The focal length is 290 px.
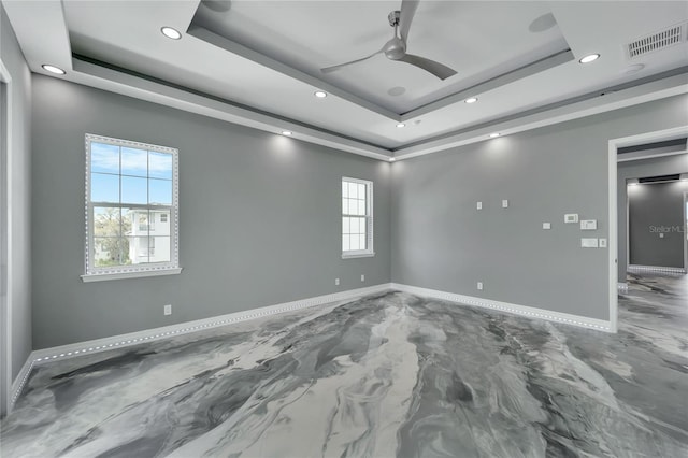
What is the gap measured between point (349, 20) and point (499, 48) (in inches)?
64.0

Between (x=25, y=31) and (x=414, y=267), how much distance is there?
5840mm

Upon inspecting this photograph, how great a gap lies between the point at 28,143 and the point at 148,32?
1536mm

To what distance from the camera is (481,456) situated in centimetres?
167

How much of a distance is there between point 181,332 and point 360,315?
94.7 inches

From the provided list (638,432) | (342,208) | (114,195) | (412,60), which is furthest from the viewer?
(342,208)

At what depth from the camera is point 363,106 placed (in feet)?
13.1

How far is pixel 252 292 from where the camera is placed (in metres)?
4.23

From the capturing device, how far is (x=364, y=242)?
238 inches

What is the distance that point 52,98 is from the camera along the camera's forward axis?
2.86m

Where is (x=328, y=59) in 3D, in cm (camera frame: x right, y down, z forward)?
(-17, -188, 319)

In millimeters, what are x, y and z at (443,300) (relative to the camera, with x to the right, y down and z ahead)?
(1823, 1311, 5258)

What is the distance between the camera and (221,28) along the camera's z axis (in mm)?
2697

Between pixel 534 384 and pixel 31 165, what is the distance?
4998 millimetres

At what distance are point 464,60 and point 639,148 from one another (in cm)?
541

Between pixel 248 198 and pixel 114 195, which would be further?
pixel 248 198

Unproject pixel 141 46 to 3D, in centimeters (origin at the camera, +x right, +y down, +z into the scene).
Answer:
(-191, -172, 270)

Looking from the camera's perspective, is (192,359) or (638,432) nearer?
(638,432)

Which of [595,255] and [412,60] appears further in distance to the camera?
[595,255]

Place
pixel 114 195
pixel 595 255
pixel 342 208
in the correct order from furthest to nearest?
pixel 342 208 > pixel 595 255 > pixel 114 195

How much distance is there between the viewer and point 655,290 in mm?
5957

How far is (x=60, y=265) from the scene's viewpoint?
9.49 ft

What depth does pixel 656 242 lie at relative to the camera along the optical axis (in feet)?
29.5
